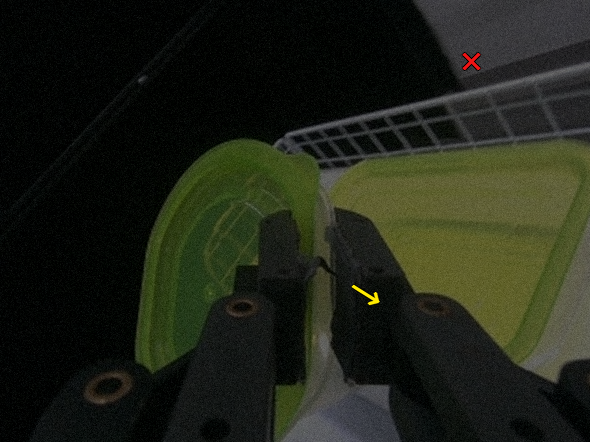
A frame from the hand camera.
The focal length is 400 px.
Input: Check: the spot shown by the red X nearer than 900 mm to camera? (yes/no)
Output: No.
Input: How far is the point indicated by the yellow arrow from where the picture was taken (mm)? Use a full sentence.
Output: The range from the camera to the point indicated by the yellow arrow is 80 mm.
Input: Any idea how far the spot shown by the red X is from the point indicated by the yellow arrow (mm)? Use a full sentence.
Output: From the spot shown by the red X to the point indicated by the yellow arrow it is 1967 mm.
